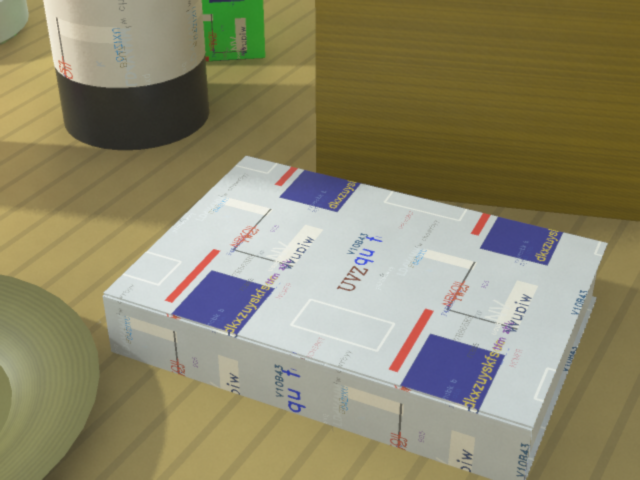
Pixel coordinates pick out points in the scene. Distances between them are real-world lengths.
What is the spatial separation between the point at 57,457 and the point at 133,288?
0.271 ft

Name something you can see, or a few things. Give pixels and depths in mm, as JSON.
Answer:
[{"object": "book", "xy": [365, 312], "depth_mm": 411}]

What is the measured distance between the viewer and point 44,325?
0.43m

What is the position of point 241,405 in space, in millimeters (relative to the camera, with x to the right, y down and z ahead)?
(-32, 67, 412)

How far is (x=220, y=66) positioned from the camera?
67.3 centimetres

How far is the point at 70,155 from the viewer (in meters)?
0.58

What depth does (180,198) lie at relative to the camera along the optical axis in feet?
1.77

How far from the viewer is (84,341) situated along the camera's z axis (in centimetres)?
42.2

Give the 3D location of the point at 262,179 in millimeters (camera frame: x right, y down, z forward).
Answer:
(-28, -30, 495)

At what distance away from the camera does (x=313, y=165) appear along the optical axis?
1.863ft

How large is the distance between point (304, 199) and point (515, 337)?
0.430 ft

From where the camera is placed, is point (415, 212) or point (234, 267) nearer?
point (234, 267)

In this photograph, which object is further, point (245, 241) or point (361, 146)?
point (361, 146)

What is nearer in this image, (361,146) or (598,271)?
(598,271)

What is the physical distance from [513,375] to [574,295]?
0.192 ft

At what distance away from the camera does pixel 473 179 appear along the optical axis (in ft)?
1.73

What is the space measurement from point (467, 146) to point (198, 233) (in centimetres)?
15.0

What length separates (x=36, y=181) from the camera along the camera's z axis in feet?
1.82
